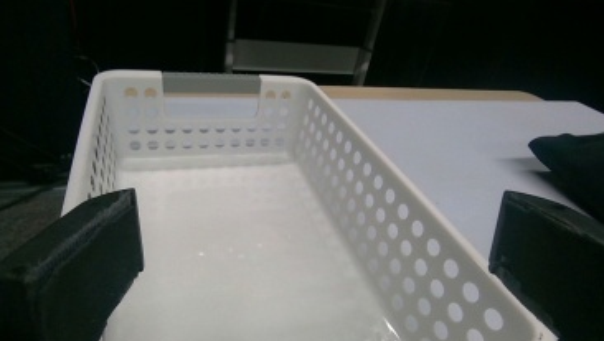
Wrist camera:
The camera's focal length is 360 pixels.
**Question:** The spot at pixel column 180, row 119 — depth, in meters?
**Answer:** 0.295 meters

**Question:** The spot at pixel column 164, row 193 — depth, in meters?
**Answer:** 0.278 meters

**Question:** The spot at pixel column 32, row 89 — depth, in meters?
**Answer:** 1.103 meters

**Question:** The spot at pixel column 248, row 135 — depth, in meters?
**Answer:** 0.325 meters

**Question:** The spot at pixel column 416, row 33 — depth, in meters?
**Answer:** 2.359 meters

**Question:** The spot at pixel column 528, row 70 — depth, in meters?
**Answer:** 1.475 meters

